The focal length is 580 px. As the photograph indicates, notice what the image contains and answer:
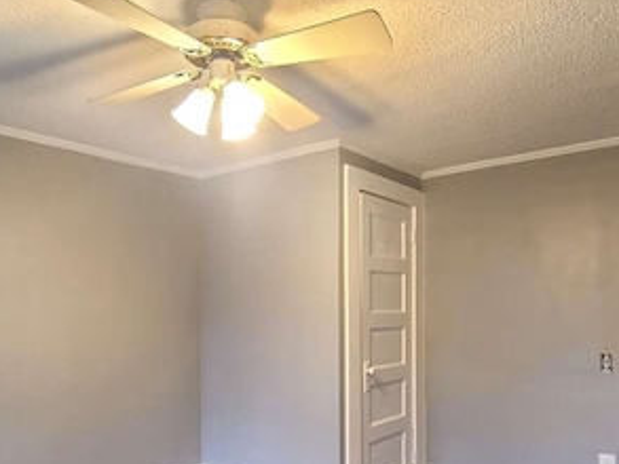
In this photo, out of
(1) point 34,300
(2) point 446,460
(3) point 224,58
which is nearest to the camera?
(3) point 224,58

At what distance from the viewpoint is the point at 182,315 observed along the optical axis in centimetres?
378

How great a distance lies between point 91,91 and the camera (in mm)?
2543

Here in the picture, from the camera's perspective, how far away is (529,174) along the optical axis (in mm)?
3550

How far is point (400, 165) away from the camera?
12.2ft

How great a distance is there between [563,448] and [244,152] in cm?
251

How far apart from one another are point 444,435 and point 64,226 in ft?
8.76

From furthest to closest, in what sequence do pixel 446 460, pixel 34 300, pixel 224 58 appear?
pixel 446 460 > pixel 34 300 > pixel 224 58

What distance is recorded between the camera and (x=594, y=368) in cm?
320

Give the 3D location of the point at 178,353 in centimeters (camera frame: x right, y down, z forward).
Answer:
(-87, 82, 372)

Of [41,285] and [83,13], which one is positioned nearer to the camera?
[83,13]

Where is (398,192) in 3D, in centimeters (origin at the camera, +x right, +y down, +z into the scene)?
(54, -22, 369)

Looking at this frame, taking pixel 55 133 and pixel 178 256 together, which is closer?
pixel 55 133

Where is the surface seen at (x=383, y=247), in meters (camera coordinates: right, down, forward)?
(0.44, 0.12, 3.54)

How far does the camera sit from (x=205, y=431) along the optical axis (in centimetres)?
376

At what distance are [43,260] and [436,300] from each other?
2415 millimetres

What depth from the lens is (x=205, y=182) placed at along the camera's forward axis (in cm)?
393

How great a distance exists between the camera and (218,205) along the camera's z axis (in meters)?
3.85

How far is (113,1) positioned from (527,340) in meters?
2.94

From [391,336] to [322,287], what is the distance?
0.64 meters

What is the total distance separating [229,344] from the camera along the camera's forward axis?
3.69m

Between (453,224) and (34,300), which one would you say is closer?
(34,300)

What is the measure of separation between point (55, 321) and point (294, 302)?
134cm
